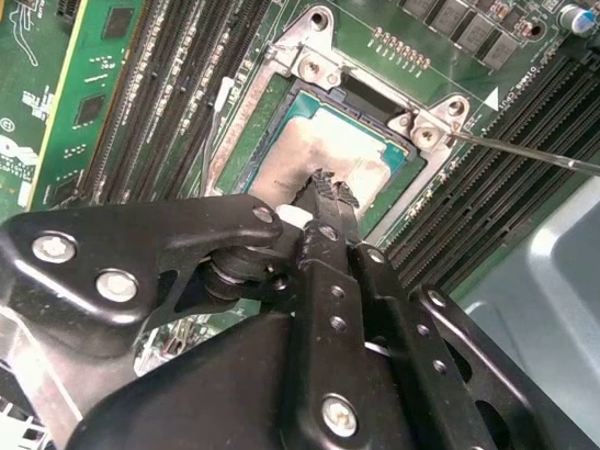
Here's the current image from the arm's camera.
camera depth of the spot at <188, 194> (inches) = 6.8
the spot at <304, 180> distance from lens (inches) = 6.4
the spot at <205, 305> depth (from camera) (inches) = 4.1
sensor-to-spot at <58, 368> distance (inches) = 2.4
Euclidean distance the spot at <304, 180> to the spot at <136, 205> (inches) = 3.2
